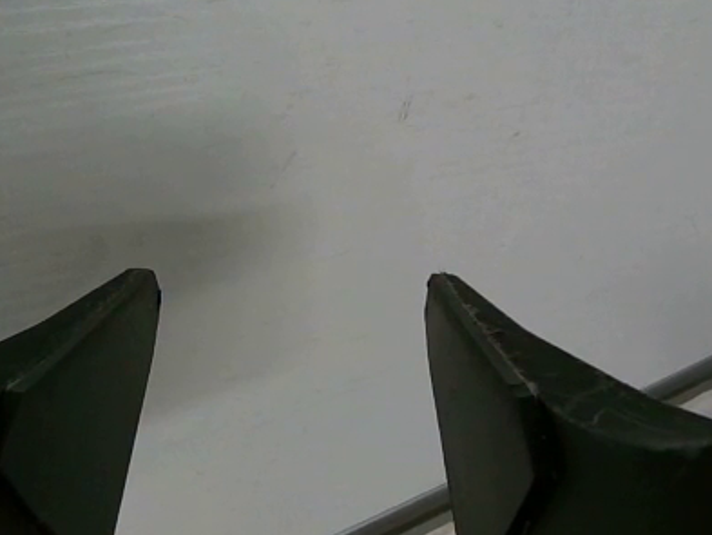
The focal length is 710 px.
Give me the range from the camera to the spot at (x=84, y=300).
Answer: It's about 122 mm away.
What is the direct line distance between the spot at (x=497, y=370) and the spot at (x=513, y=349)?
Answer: ~9 mm
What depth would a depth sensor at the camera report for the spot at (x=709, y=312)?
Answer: Around 425 mm.
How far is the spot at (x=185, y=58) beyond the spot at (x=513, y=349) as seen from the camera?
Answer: It's 65 mm farther away.
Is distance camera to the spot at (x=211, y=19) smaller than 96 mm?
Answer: no
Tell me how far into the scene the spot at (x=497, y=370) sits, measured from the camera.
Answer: 95 mm, roughly.
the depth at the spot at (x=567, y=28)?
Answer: It's roughly 234 mm from the lens.
